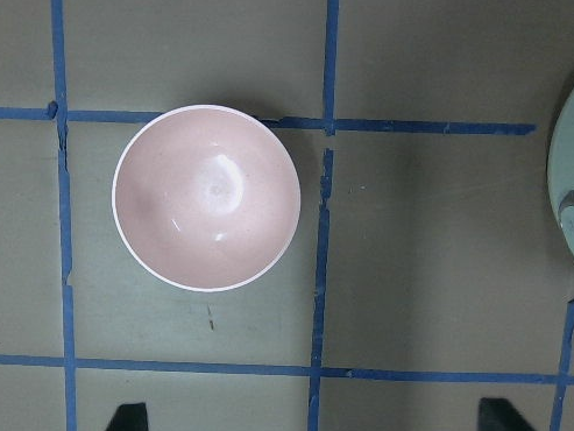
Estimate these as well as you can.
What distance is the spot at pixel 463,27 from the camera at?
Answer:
469 millimeters.
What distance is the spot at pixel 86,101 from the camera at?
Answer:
473 millimeters.
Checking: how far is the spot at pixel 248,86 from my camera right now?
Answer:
474 millimeters.
